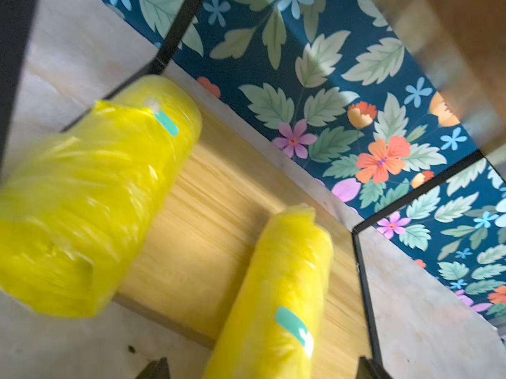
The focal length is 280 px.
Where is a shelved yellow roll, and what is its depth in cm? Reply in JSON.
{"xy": [53, 235], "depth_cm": 8.9}
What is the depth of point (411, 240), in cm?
54.3
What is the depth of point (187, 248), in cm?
18.4
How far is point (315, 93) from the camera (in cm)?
36.6
